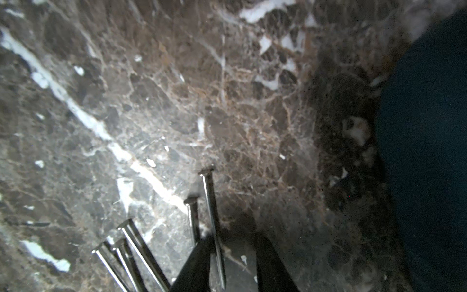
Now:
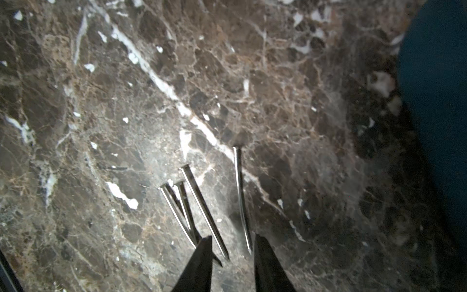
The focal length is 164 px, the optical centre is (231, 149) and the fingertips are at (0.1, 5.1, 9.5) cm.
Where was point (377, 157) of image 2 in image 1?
[347, 210]
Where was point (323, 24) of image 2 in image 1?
[295, 54]
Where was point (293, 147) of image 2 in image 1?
[258, 199]
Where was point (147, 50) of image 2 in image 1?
[61, 71]
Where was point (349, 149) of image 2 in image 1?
[319, 201]
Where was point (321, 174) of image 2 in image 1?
[289, 228]
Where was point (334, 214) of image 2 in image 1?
[302, 268]
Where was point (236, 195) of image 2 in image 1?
[192, 252]
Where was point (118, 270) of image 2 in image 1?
out of view
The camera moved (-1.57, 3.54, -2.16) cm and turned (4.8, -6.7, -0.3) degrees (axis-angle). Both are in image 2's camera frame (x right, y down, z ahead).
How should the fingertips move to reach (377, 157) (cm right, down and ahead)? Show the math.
Same point in image 1: (347, 210)
Lens distortion: small
Without the rotation = (347, 210) rotated by (-4.8, 6.7, 0.3) degrees = (384, 234)
Disparity in y = 234 − 157 = 77 px
Pixels from centre = 234 − 149 = 85 px
Depth = (focal length × move down − pixels from centre × move ahead) ÷ disparity = (164 × 3.54 − 85 × (-2.16)) ÷ 77 = (580.56 − (-183.6)) ÷ 77 = 764.16 ÷ 77 = 9.9 cm
Right of the camera = (x − centre x) × depth ÷ focal length = (377 − 231) × 9.9 ÷ 164 = 8.8 cm
Down from the camera = (y − centre y) × depth ÷ focal length = (157 − 149) × 9.9 ÷ 164 = 0.5 cm
From the fingertips = (right, down, depth) − fingertips = (8.8, 0.5, 9.9) − (0.1, 5.1, 9.5) = (8.7, -4.6, 0.4) cm
Would the fingertips close on that exact spot? no
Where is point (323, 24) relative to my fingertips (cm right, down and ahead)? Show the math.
Same point in image 1: (295, 54)
Lens distortion: small
Without the rotation = (295, 54) rotated by (-4.8, 6.7, 0.3) degrees = (315, 67)
Disparity in y = 67 − 24 = 43 px
Pixels from centre = 67 − 149 = -82 px
Depth = (focal length × move down − pixels from centre × move ahead) ÷ disparity = (164 × 3.54 − (-82) × (-2.16)) ÷ 43 = (580.56 − 177.12) ÷ 43 = 403.44 ÷ 43 = 9.4 cm
Right of the camera ≈ 5.3 cm
Down from the camera ≈ -6.7 cm
From the fingertips = (right, down, depth) − fingertips = (5.3, -6.7, 9.4) − (0.1, 5.1, 9.5) = (5.2, -11.8, -0.1) cm
Would the fingertips close on that exact spot? no
